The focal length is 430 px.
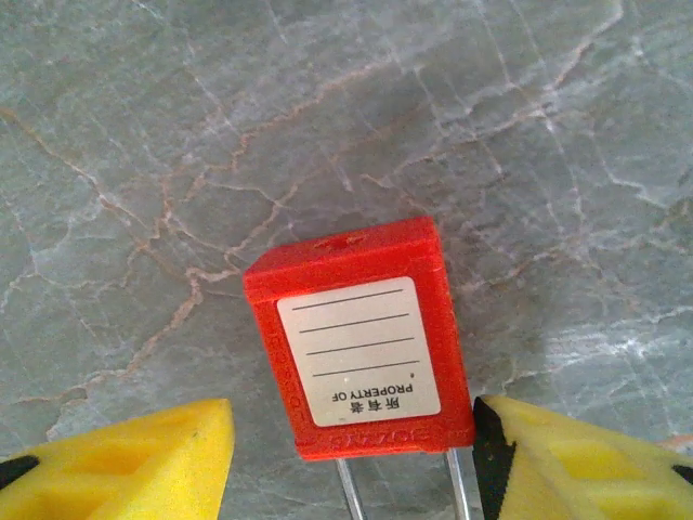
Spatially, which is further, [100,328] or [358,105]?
[100,328]

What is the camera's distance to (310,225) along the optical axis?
9.8 cm

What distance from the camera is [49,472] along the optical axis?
6.4 centimetres

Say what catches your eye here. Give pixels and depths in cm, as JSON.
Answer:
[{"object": "table", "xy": [130, 141], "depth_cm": 9.9}, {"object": "red padlock", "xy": [361, 352], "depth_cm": 8.2}]

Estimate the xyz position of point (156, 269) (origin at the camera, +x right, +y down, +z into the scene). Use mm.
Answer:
(-47, 2, 108)

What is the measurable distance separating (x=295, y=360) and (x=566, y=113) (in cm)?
7.2

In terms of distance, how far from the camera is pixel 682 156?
8.2 cm

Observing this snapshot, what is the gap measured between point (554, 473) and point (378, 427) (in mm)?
35

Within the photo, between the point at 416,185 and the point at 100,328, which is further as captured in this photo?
the point at 100,328

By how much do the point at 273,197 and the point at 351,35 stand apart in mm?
38

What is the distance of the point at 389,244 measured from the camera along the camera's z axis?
0.08 meters

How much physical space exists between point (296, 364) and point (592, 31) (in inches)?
3.32

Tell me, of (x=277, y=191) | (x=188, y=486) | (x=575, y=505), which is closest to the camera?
(x=575, y=505)

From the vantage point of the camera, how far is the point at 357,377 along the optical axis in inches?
3.29

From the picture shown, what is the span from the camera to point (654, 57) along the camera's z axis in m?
0.08

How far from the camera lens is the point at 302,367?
0.280 ft

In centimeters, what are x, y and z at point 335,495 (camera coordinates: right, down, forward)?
(-0.2, 6.7, 12.1)

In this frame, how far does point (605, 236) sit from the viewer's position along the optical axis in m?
0.09
